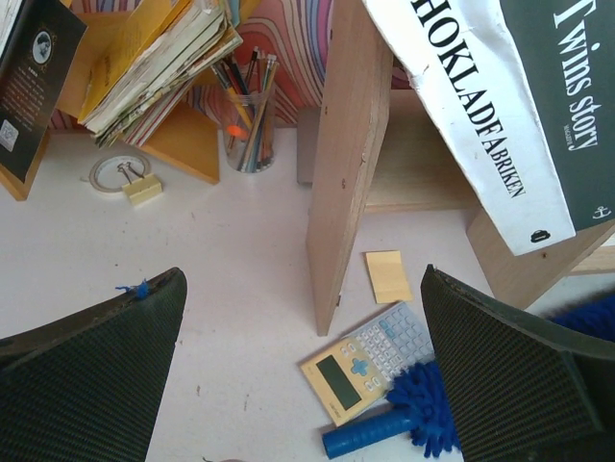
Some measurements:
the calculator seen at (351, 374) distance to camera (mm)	431
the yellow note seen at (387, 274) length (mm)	75
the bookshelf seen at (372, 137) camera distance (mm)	227
